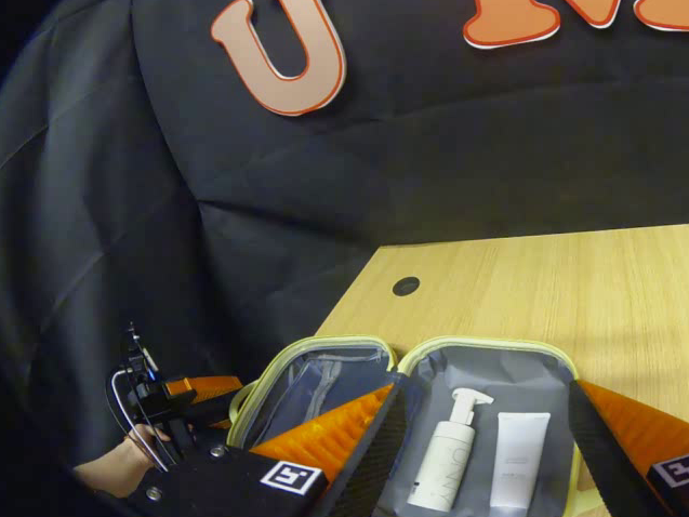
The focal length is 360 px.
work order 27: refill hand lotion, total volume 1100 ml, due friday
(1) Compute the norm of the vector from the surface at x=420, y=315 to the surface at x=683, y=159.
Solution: 513 mm
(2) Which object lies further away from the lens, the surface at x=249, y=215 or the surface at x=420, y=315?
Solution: the surface at x=249, y=215
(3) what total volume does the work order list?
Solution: 1100 ml
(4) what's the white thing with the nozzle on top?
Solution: a pump bottle
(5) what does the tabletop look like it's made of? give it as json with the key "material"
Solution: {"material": "wood"}
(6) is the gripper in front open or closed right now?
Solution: open
